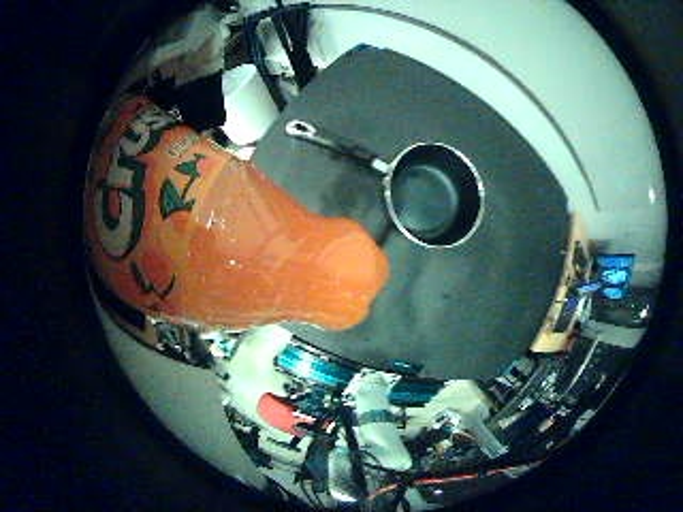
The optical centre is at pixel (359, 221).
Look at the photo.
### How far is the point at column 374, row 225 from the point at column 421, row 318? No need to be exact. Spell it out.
Twenty-four centimetres

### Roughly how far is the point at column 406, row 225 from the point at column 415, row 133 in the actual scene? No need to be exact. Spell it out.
Twenty-four centimetres

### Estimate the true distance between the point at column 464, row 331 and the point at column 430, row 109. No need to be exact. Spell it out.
Sixty-three centimetres

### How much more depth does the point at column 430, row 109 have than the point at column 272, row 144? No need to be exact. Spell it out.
Six centimetres

